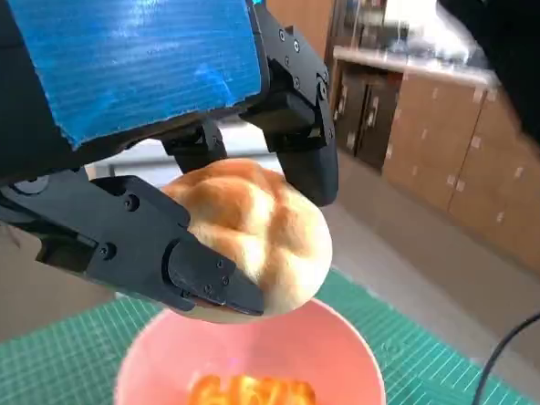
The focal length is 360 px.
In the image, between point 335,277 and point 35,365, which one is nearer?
point 35,365

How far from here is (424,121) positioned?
7.475ft

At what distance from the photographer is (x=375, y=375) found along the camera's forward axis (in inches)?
11.23

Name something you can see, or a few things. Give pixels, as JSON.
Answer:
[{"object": "round bread roll", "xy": [254, 229]}]

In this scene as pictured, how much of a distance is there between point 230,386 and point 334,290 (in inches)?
9.33

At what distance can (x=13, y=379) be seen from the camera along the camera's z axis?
35.5 centimetres

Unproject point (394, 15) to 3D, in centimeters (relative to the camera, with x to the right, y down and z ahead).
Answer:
(91.6, -137.4, 260.1)

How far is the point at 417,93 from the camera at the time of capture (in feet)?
7.596

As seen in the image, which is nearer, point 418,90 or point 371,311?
point 371,311

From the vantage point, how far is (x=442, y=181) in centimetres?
218.7

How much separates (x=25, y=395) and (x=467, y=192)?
219.7 cm

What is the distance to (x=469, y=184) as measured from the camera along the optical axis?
2.028 meters

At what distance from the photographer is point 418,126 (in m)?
2.326

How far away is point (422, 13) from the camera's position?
241.6 centimetres

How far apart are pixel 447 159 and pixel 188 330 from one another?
217.8 cm

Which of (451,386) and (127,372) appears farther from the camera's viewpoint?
(451,386)

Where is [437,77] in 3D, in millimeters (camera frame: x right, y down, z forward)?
(1026, -769, 2172)

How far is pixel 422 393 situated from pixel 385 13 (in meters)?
2.870
